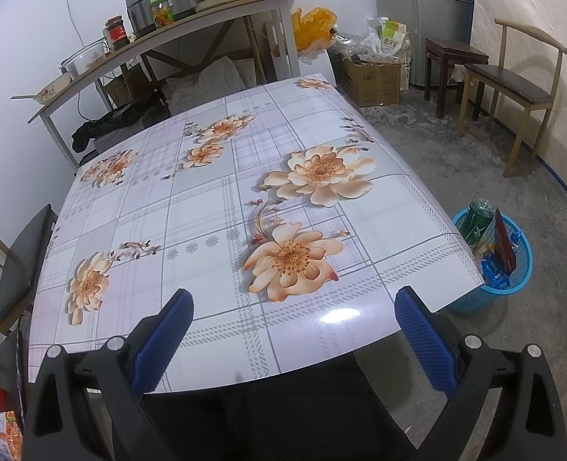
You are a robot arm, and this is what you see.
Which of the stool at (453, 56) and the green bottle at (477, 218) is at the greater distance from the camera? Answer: That's the stool.
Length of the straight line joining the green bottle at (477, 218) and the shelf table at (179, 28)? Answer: ~985 millimetres
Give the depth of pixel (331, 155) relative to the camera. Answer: Around 310 millimetres.
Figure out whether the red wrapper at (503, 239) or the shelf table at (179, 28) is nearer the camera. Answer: It's the red wrapper.
